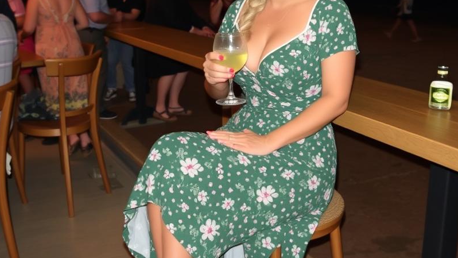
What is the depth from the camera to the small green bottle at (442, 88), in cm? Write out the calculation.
Opposite edges: (443, 65), (439, 110)
True span parallel to the image plane ≈ 15.6 cm
Span in the image = sqrt((443 - 439)^2 + (110 - 65)^2) = 45 px
Focal length ≈ 520 px
Depth = focal length * true span / span in the image = 520 * 15.6 / 45 = 180.3 cm
